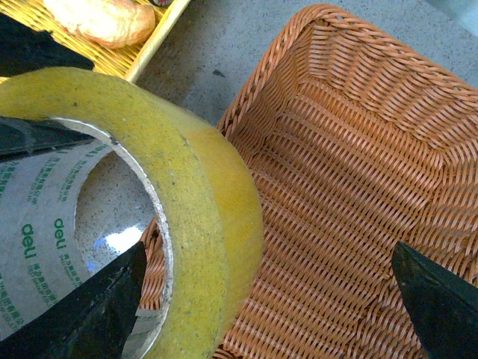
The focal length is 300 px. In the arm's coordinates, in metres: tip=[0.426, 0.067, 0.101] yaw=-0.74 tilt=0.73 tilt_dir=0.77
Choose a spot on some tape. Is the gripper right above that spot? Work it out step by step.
Tape: pixel (196, 179)
Spot straight below the gripper: (257, 249)
Gap right in the image ≈ -0.022 m
Gap up in the image ≈ 0.021 m
Image right, in the arm's axes = (cos(yaw), sin(yaw)) = (cos(-0.74), sin(-0.74)) = (0.738, -0.674)
Image up, in the arm's axes = (-sin(yaw), cos(yaw)) = (0.674, 0.738)
Move = gap right × image right + gap up × image up = -0.022 × (0.738, -0.674) + 0.021 × (0.674, 0.738) = (-0.002, 0.030) m
Goal = tip + move = (0.426, 0.067) + (-0.002, 0.030) = (0.424, 0.097) m
Distance to move = √((-0.002)² + 0.030²) = 0.030 m
Lined up (within 0.02 m)? 0.030 ≥ 0.02, so no
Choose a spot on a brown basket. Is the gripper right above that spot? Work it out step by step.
Brown basket: pixel (352, 131)
Spot straight below the gripper: (257, 249)
Gap right in the image ≈ 0.113 m
Gap up in the image ≈ 0.114 m
Image right, in the arm's axes = (cos(yaw), sin(yaw)) = (cos(-0.74), sin(-0.74)) = (0.738, -0.674)
Image up, in the arm's axes = (-sin(yaw), cos(yaw)) = (0.674, 0.738)
Move = gap right × image right + gap up × image up = 0.113 × (0.738, -0.674) + 0.114 × (0.674, 0.738) = (0.160, 0.008) m
Goal = tip + move = (0.426, 0.067) + (0.160, 0.008) = (0.586, 0.075) m
Distance to move = √(0.160² + 0.008²) = 0.160 m
Lined up (within 0.02 m)? 0.160 ≥ 0.02, so no
